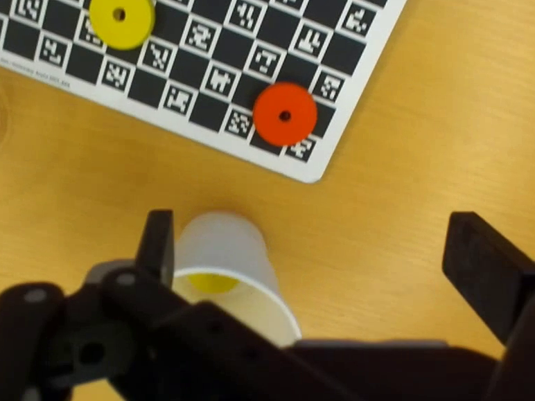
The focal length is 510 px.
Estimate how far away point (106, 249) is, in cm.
34.8
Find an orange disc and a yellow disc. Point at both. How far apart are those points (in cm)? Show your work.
Orange disc: pixel (285, 109), depth ≈ 29.4 cm
Yellow disc: pixel (122, 11), depth ≈ 29.3 cm
Offset across the image ≈ 11.0 cm
Depth offset = 29.4 − 29.3 = 0.1 cm
Total distance = √(offset across the image² + depth offset²) = √(11.0² + 0.1²) = 11.0 cm
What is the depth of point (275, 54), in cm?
29.4
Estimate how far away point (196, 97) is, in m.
0.31
